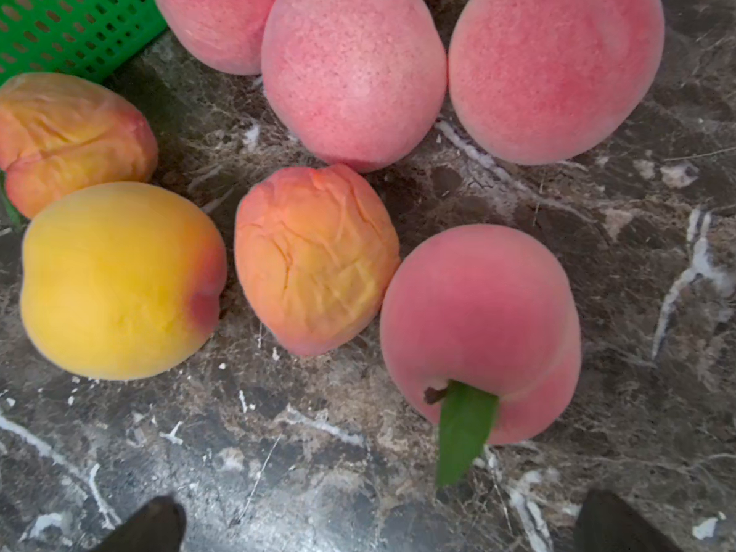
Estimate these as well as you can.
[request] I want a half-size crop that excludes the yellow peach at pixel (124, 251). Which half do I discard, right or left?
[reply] left
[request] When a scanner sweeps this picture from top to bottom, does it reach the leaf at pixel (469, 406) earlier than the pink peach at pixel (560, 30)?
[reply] no
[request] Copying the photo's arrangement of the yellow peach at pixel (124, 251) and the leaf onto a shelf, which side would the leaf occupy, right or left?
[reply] right
